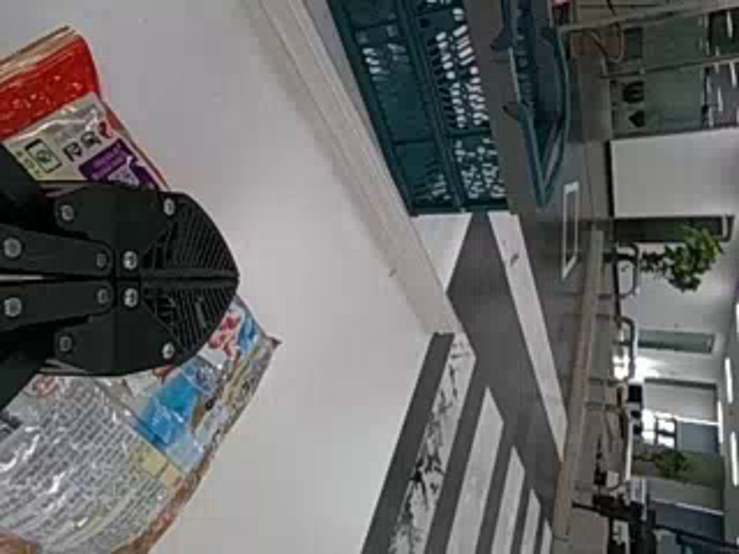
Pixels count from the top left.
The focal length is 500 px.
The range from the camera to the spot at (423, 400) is 2.4 m.
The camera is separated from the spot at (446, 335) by 2.7 m.
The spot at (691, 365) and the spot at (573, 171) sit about 8.6 m from each other.
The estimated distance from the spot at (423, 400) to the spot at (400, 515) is 0.5 m.
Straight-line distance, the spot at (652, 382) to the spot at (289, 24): 14.5 m.
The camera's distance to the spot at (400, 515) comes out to 2.3 m.
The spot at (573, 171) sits 6.3 m from the camera.
